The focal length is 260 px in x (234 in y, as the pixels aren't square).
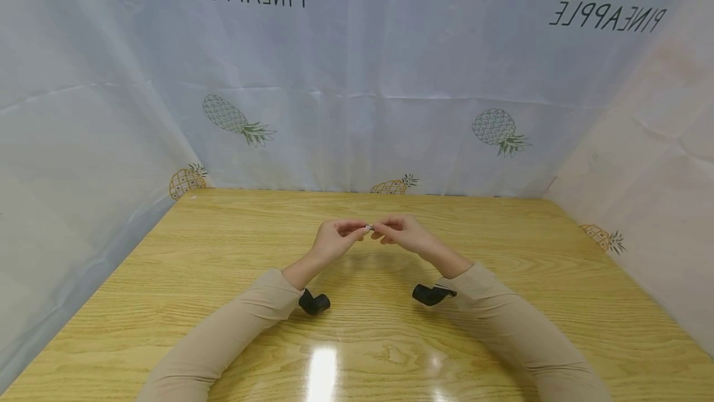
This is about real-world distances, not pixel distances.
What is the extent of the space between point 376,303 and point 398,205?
0.309m

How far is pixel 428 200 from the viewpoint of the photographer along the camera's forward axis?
0.700 metres

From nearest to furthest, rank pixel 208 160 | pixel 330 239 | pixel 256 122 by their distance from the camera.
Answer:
1. pixel 330 239
2. pixel 256 122
3. pixel 208 160

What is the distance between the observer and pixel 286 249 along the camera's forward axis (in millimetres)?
537

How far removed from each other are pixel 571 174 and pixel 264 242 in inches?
29.78

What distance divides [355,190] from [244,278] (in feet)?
1.201

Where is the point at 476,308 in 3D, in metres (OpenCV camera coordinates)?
(0.165, 0.166, 0.356)

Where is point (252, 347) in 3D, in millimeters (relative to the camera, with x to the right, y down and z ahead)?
(-156, 241, 380)

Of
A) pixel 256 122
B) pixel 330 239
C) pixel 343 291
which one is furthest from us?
pixel 256 122

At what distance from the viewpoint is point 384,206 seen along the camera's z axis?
0.677 m

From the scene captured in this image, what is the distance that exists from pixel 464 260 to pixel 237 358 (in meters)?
0.363

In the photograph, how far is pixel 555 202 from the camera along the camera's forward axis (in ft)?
2.332

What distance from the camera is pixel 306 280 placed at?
38.3 centimetres

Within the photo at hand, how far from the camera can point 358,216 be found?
2.061 ft

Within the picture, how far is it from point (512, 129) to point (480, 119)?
7.9 centimetres

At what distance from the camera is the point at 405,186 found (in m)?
0.692

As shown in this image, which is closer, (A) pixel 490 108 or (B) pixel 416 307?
(B) pixel 416 307

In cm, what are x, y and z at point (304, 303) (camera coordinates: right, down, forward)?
(-8.0, 17.2, 38.7)

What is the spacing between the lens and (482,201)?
2.313 feet

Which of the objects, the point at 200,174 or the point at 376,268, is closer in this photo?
the point at 376,268

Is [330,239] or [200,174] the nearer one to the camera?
[330,239]

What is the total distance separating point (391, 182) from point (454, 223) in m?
0.194

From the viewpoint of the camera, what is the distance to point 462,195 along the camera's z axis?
2.373 ft
